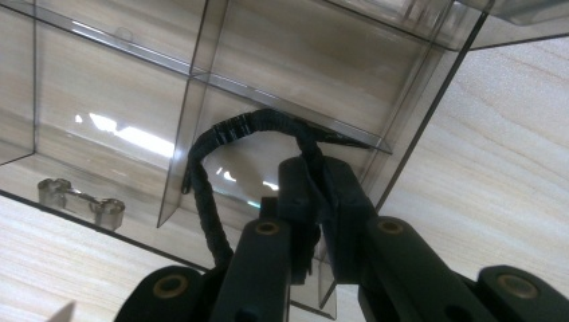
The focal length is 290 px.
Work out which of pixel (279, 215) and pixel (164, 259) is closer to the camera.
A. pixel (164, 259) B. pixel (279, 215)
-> B. pixel (279, 215)
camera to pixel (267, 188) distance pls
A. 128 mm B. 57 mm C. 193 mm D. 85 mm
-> A. 128 mm
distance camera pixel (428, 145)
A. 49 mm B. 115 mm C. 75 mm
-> B. 115 mm
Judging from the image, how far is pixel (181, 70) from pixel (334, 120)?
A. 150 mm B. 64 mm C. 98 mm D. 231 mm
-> B. 64 mm
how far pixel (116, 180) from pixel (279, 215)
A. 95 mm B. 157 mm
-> A. 95 mm
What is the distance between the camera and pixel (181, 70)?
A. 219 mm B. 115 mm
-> B. 115 mm
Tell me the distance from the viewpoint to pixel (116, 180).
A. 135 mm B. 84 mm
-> A. 135 mm
